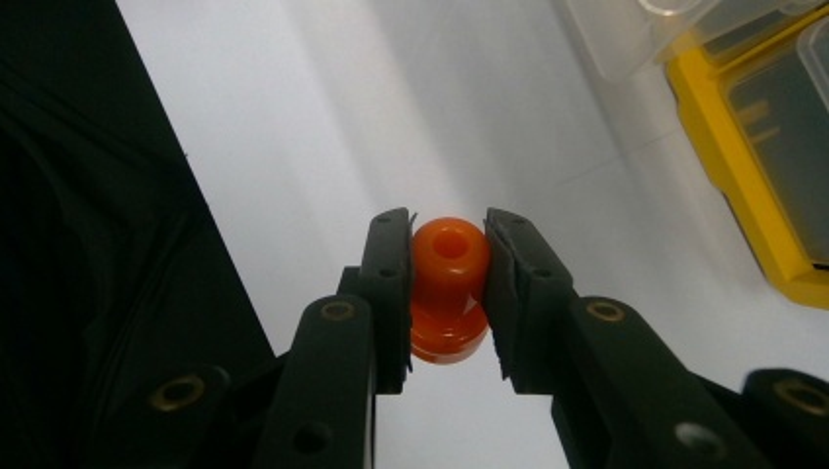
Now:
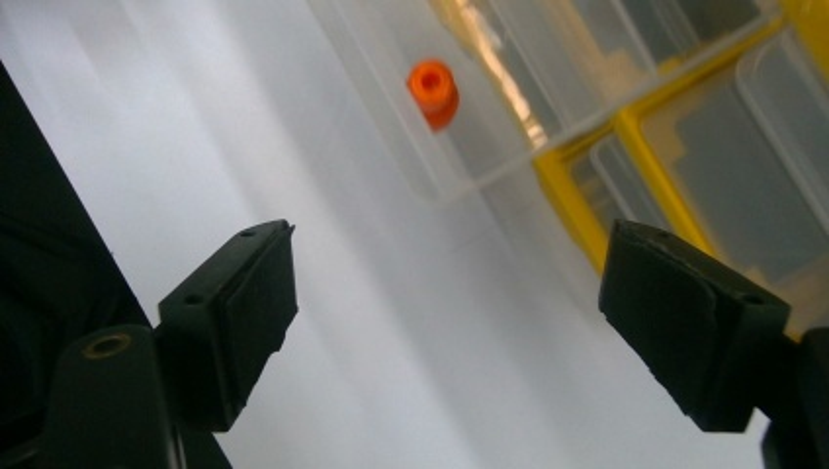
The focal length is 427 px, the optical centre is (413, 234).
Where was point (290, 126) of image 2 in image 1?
[387, 24]
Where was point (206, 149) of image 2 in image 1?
[293, 46]
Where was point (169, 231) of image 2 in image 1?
[247, 134]
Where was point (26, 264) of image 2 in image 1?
[103, 170]
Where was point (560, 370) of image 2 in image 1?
[676, 332]
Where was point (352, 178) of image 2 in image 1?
[453, 89]
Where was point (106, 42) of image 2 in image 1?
out of view
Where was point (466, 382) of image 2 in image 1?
hidden
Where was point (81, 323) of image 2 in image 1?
[151, 235]
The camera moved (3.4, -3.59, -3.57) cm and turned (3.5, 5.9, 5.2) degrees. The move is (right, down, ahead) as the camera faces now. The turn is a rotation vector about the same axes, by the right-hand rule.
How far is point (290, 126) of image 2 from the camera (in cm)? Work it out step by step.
Same point in image 1: (387, 24)
Lens distortion: small
Corrected for the turn = (387, 24) rotated by (-3.5, -5.9, -5.2) degrees = (326, 58)
Disparity in y = 58 - 126 = -68 px
Pixels from centre = 58 - 234 = -176 px
Depth = (focal length * move down - pixels from centre * move ahead) / disparity = (427 * (-3.59) - (-176) * (-3.57)) / (-68) = (-1532.93 - 628.32) / (-68) = -2161.25 / (-68) = 31.8 cm
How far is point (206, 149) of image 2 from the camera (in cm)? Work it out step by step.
Same point in image 1: (293, 46)
Lens distortion: small
Corrected for the turn = (293, 46) rotated by (-3.5, -5.9, -5.2) degrees = (232, 84)
Disparity in y = 84 - 149 = -65 px
Pixels from centre = 84 - 234 = -150 px
Depth = (focal length * move down - pixels from centre * move ahead) / disparity = (427 * (-3.59) - (-150) * (-3.57)) / (-65) = (-1532.93 - 535.5) / (-65) = -2068.43 / (-65) = 31.8 cm
